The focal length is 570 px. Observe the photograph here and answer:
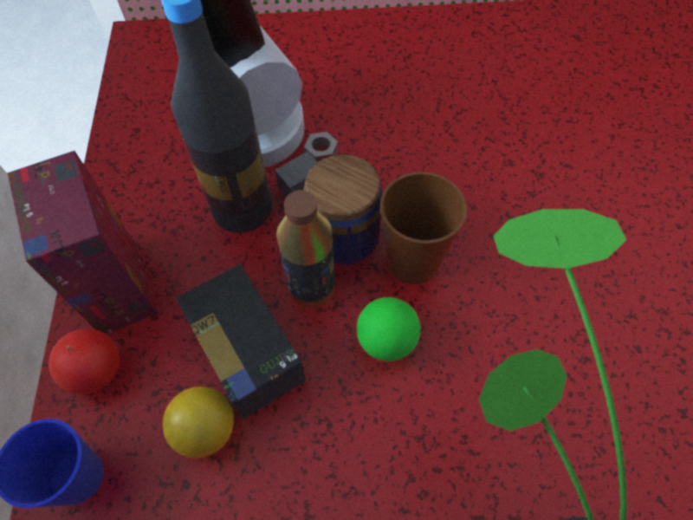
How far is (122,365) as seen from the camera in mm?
617

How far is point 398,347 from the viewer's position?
571 millimetres

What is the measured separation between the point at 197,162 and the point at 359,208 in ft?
0.574

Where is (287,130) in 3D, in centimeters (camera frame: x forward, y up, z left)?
(73.5, 16.8, 7.7)

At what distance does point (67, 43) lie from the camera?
2125 mm

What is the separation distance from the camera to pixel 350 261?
0.665 m

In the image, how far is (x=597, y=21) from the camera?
88.7cm

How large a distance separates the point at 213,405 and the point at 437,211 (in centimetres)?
31.2

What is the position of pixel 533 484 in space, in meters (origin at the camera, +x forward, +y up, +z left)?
(0.554, -0.218, -0.182)

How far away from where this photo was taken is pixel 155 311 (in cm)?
64.1

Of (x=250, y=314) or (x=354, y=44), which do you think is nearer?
(x=250, y=314)

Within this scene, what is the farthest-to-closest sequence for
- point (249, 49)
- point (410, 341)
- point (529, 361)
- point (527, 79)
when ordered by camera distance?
point (527, 79), point (249, 49), point (410, 341), point (529, 361)

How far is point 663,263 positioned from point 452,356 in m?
0.285

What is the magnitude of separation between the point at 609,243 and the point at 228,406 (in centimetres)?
37.1

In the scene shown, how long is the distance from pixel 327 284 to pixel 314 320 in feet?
0.162

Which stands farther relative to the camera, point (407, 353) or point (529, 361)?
point (407, 353)

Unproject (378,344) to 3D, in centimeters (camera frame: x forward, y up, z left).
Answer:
(57.1, -8.5, -3.2)

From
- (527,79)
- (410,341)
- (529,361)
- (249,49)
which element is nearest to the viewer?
(529,361)

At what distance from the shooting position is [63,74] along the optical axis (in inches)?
80.53

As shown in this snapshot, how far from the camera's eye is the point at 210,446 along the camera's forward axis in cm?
53.0

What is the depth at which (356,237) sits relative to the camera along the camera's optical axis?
2.040 ft

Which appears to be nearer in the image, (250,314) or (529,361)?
(529,361)

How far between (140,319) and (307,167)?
10.43 inches
